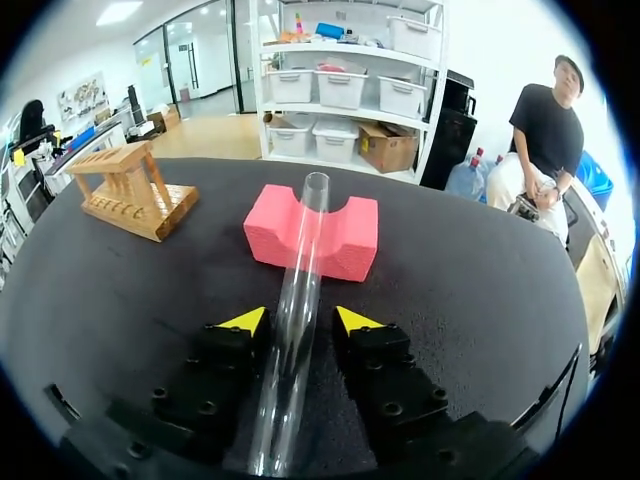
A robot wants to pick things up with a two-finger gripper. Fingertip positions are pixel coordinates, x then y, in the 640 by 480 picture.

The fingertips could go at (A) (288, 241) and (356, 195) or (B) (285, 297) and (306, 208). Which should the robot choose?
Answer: B

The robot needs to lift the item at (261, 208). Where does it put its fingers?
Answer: [[274, 298], [313, 207]]

